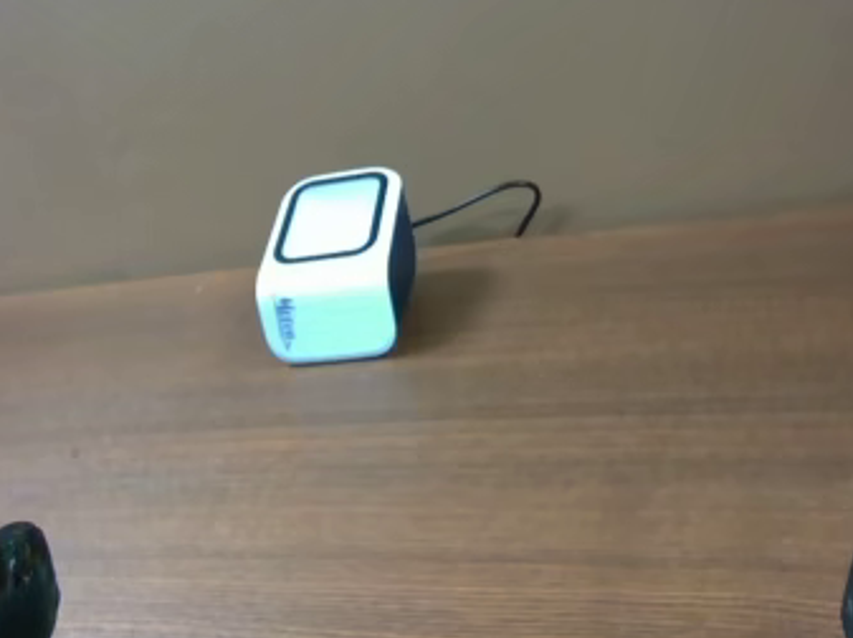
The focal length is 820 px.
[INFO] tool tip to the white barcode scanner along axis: 0.40 metres
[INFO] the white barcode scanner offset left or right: 0.07 metres left
